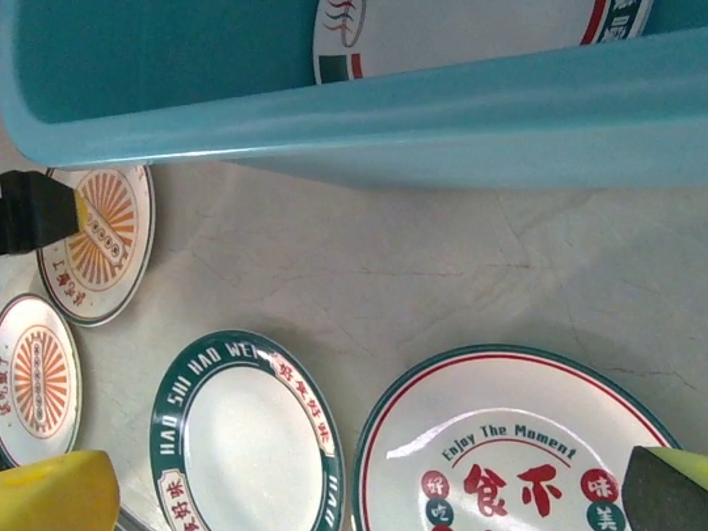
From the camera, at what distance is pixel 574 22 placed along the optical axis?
0.797 feet

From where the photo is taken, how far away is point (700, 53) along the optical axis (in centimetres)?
7.6

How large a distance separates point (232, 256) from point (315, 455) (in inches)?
6.05

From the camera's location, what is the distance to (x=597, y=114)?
3.31 inches

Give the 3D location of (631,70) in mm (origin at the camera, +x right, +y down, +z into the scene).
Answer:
(44, -31, 81)

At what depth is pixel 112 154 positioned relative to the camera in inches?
6.16

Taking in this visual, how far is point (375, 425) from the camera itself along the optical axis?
29.0 cm

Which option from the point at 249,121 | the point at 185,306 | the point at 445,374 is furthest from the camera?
the point at 185,306

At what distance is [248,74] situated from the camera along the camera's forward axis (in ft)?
0.94

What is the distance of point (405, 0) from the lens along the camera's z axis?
0.969 ft

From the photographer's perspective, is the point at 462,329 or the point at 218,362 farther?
the point at 218,362

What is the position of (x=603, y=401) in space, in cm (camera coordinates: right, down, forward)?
(11.4, 6.2, 22.9)

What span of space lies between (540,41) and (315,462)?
0.897 ft

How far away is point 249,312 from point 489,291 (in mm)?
176

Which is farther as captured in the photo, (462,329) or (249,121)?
(462,329)

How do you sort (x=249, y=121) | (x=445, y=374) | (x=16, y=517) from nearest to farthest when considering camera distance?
(x=16, y=517) < (x=249, y=121) < (x=445, y=374)

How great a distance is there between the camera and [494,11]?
0.884 feet

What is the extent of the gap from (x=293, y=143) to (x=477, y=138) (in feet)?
0.14

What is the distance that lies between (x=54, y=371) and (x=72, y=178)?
0.19m

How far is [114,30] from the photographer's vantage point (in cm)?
22.3

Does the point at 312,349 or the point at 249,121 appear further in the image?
the point at 312,349

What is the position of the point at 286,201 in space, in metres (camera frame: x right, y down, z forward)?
(-0.046, -0.044, 0.356)

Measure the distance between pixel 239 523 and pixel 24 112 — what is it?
0.30 m
